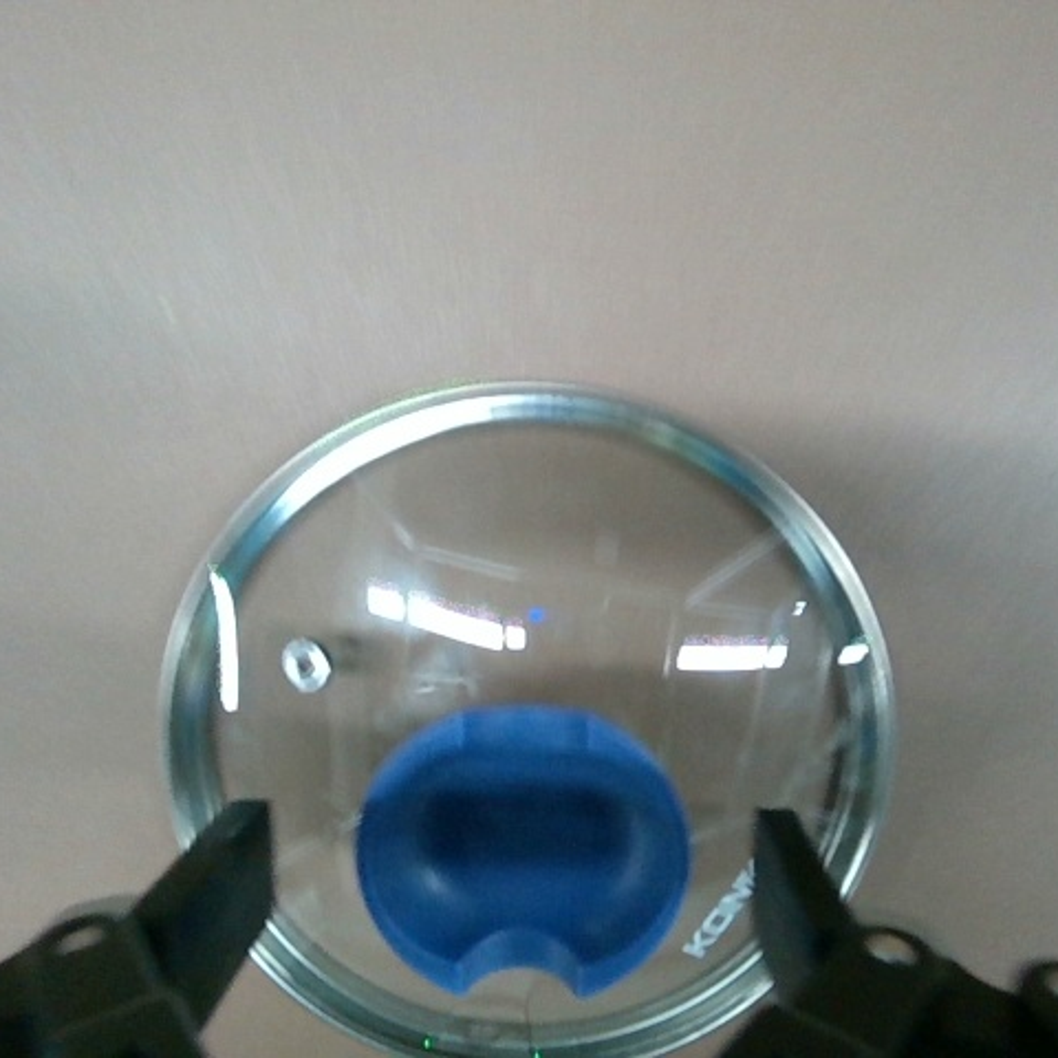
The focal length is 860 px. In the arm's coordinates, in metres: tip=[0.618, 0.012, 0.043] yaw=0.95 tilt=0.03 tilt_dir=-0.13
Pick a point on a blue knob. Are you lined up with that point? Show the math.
Blue knob: at (516, 849)
Going straight down, the gripper lands at: (513, 861)
Gap right in the image ~ 0.002 m
Gap up in the image ~ 0.005 m
Image right, in the arm's axes = (cos(yaw), sin(yaw)) = (cos(0.95), sin(0.95)) = (0.582, 0.813)
Image up, in the arm's axes = (-sin(yaw), cos(yaw)) = (-0.813, 0.582)
Move = gap right * image right + gap up * image up = 0.002 * (0.582, 0.813) + 0.005 * (-0.813, 0.582) = (-0.003, 0.005) m
Target = tip + move = (0.618, 0.012) + (-0.003, 0.005) = (0.615, 0.017) m
Distance to move = sqrt((-0.003)**2 + 0.005**2) = 0.006 m
Lined up (within 0.02 m)? 0.006 < 0.02, so yes
